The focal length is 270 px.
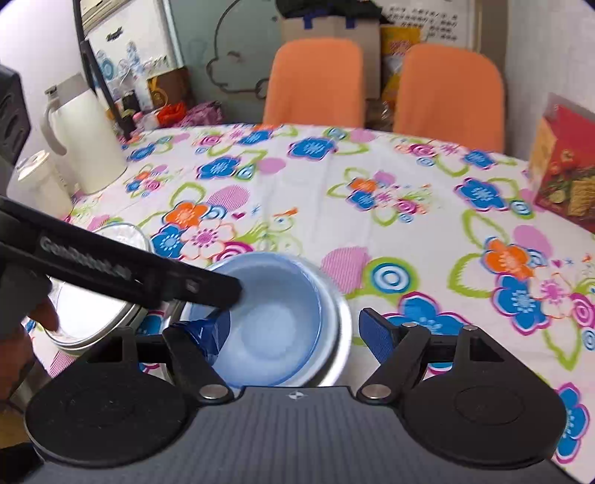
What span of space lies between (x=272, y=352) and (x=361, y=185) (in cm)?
25.5

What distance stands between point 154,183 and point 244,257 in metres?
0.329

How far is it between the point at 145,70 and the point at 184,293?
226.7 cm

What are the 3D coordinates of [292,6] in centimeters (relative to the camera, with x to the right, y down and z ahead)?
(-2.3, -101.9, 87.2)

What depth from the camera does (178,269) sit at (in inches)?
3.81

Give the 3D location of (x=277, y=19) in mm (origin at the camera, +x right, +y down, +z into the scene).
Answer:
(-110, -1173, 1108)

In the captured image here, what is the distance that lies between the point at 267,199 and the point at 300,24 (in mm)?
1040

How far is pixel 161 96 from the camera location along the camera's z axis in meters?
1.442

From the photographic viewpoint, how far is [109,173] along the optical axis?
1.557 ft

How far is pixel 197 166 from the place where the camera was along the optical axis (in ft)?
1.525

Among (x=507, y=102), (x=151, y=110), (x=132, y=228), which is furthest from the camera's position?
(x=151, y=110)

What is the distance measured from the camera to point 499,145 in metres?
0.676

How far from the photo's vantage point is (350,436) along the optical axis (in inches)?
1.68

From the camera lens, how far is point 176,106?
1425 millimetres

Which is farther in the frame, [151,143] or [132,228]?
[151,143]

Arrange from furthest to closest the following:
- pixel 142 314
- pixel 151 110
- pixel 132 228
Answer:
pixel 151 110
pixel 132 228
pixel 142 314

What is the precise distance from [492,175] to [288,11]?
3.607 feet

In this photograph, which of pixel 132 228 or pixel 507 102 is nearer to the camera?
pixel 132 228

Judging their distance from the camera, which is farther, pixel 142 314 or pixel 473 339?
pixel 142 314

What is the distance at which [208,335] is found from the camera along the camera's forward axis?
0.334 feet

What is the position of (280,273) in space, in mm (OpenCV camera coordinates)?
(-14, 24, 224)

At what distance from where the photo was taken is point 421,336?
8.6 centimetres

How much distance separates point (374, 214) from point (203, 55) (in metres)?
1.698
